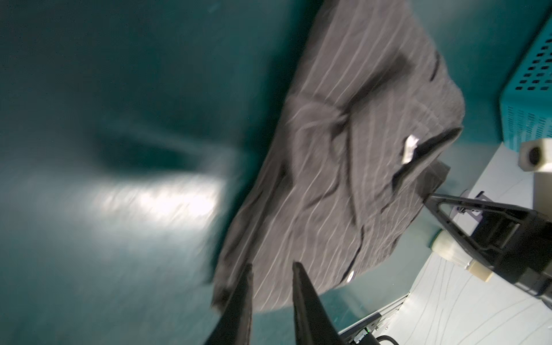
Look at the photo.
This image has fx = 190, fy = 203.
The nearer to the camera, of the spot at (498,97) and the spot at (439,302), is the spot at (498,97).
The depth of the spot at (176,101) is 9 centimetres.
In camera coordinates, the spot at (211,72) has a depth of 9 centimetres.
Judging by eye, the spot at (494,103) is 34 centimetres from the camera.
The camera sees the spot at (351,311) at a depth of 38 centimetres.
The distance between the lens and the spot at (168,38) is 8 centimetres.
